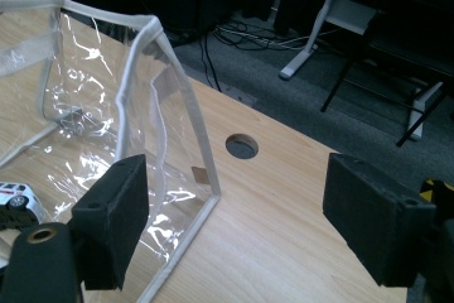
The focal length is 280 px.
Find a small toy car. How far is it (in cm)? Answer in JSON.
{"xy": [5, 205], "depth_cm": 25.4}
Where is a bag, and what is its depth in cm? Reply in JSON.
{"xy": [71, 97], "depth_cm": 37.3}
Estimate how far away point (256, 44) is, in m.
1.762
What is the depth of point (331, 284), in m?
0.295
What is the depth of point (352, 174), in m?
0.081
